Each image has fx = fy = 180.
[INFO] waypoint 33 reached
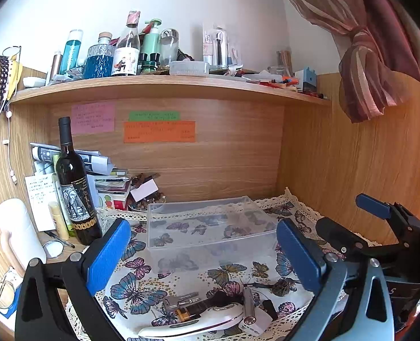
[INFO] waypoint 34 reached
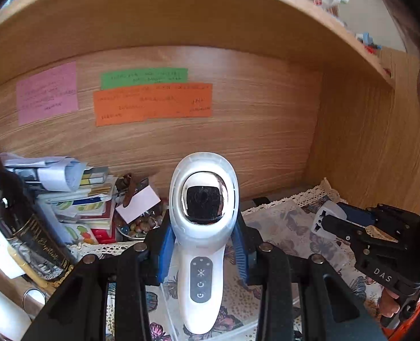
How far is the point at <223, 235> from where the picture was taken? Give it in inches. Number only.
3.9
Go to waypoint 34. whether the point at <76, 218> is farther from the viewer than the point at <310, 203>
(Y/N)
N
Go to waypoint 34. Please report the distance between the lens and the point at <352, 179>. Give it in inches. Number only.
12.7
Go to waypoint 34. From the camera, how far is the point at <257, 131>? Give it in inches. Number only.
14.3
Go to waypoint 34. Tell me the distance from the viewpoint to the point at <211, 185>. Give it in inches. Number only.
3.9
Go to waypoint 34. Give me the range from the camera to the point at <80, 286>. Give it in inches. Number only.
1.8
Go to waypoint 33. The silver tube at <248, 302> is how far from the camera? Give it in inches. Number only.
7.6
